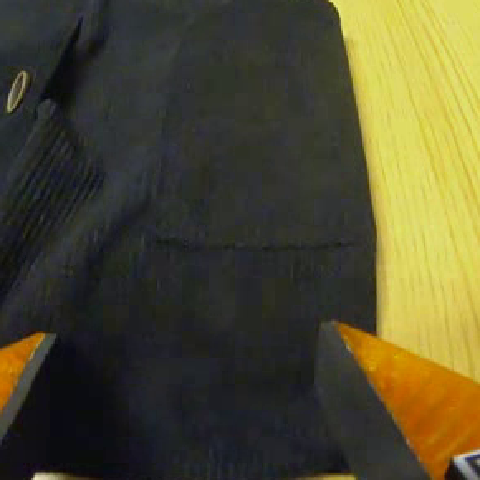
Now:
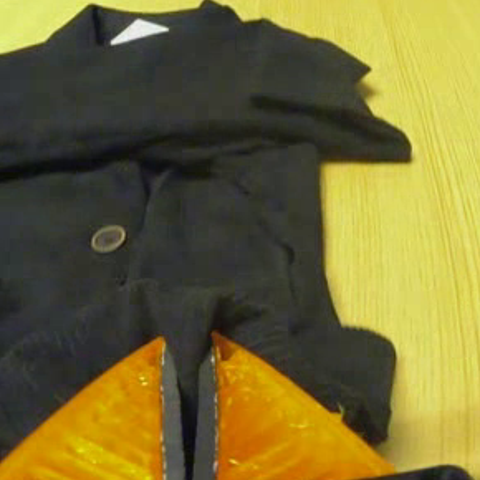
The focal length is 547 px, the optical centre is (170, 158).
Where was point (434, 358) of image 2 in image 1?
[384, 37]
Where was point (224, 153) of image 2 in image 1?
out of view
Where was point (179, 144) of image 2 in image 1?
out of view
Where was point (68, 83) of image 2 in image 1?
out of view
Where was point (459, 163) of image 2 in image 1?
out of view
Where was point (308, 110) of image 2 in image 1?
out of view
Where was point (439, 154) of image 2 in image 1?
out of view
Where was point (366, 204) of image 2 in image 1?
out of view
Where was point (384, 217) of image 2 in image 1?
out of view
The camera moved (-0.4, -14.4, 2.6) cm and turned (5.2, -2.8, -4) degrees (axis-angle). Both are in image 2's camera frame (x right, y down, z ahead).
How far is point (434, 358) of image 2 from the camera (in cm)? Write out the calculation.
In image 1: (384, 37)
Lens distortion: too large to triangulate
Estimated depth ≈ 22.0 cm
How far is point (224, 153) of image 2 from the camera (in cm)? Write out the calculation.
In image 1: out of view, so can't triangulate
Estimated depth ≈ 32.5 cm
